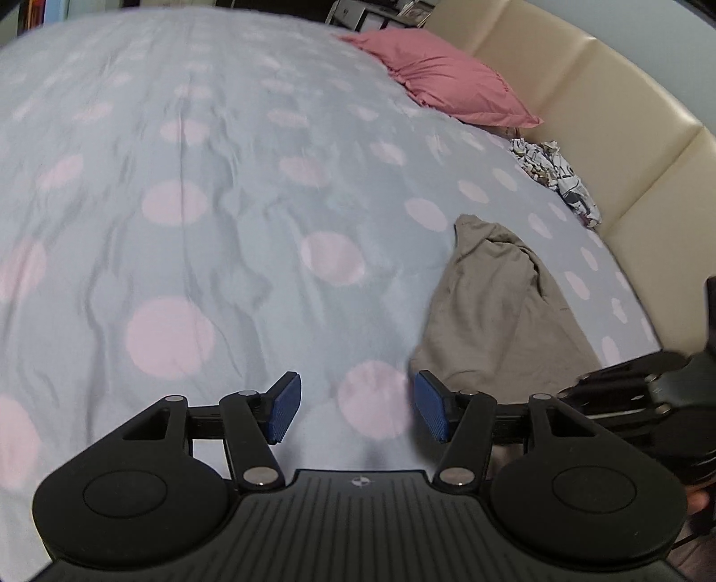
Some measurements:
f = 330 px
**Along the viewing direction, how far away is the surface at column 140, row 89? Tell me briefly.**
The z-distance from the camera to the surface at column 140, row 89 is 39.4 centimetres.

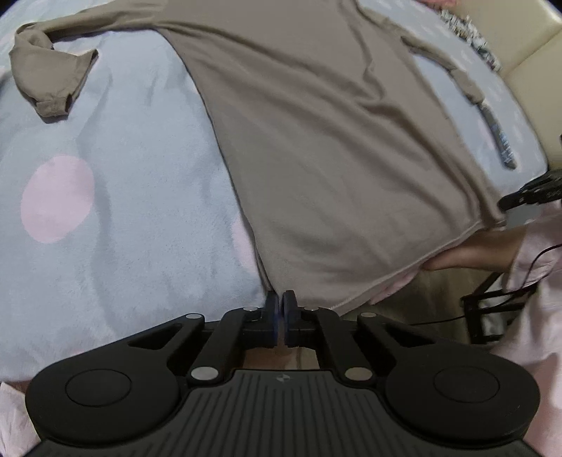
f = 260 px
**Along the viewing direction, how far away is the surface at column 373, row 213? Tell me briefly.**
The z-distance from the camera to the surface at column 373, row 213 is 21.8 centimetres.

